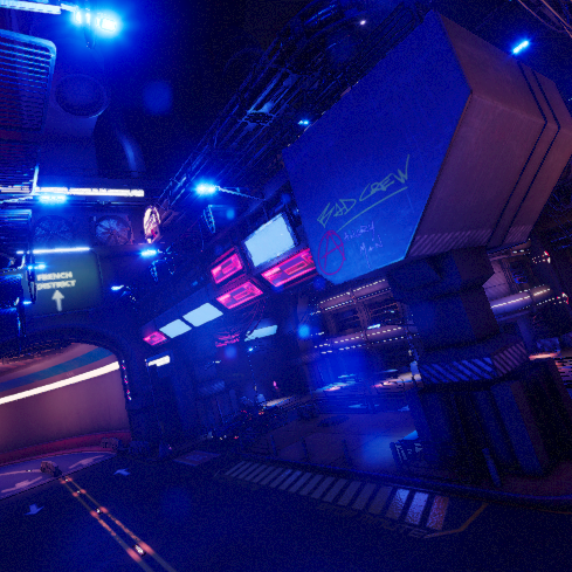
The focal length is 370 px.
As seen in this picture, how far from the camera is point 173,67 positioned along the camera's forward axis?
62370 millimetres

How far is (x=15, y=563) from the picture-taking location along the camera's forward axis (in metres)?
16.0

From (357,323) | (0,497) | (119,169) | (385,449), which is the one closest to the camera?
(385,449)

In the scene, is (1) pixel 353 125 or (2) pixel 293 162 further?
(2) pixel 293 162

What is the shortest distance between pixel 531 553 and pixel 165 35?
260 feet

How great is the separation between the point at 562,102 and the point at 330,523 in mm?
19074

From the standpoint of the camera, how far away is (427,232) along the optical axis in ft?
40.3

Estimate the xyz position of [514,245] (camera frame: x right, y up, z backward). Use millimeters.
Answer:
(10993, 2051, -18841)

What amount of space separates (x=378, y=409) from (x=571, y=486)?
15.4 m

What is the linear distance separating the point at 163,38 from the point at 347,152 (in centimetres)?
6965

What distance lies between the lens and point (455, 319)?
47.4ft

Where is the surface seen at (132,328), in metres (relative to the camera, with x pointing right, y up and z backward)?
(-14.31, -3.85, -34.20)

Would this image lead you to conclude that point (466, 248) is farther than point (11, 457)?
No

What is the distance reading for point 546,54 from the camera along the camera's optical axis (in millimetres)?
24579

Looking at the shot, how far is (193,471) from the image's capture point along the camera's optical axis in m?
22.8

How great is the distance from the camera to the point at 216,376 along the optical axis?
118 feet

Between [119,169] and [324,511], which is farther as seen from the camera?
[119,169]

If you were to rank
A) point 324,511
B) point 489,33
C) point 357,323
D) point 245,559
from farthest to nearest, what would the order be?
point 357,323, point 489,33, point 324,511, point 245,559

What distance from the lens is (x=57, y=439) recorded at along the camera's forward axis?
47.7 metres

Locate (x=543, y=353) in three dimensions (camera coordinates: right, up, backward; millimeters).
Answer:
(16377, -4245, -25433)

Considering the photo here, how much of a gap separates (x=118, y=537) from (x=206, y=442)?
13.4m

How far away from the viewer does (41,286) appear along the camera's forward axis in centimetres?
2995

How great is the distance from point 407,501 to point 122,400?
34751 mm
